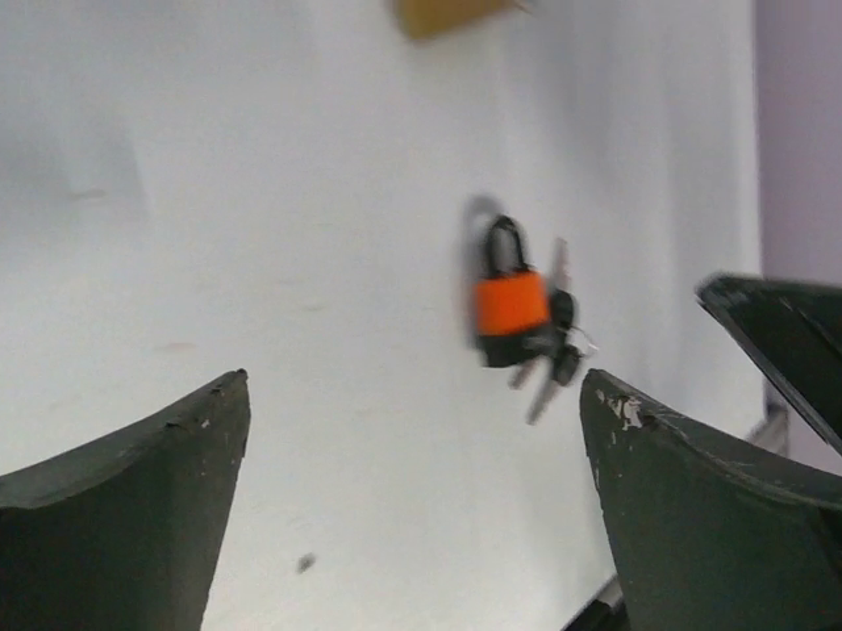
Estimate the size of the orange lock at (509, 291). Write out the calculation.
True size ≈ 7.3 cm
Opposite edges: (500, 216), (519, 363)
Size in pixels = √((519 - 500)² + (363 - 216)²) = 148 px
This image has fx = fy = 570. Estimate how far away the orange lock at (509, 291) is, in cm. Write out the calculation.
Distance from the camera = focal length × true size / size in pixels = 570 × 7.3 / 148 = 28.1 cm
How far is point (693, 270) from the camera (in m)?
0.45
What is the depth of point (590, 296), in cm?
35.0
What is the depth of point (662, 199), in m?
0.41
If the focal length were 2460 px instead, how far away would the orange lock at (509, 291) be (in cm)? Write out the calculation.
Distance from the camera = focal length × true size / size in pixels = 2460 × 7.3 / 148 = 121.3 cm
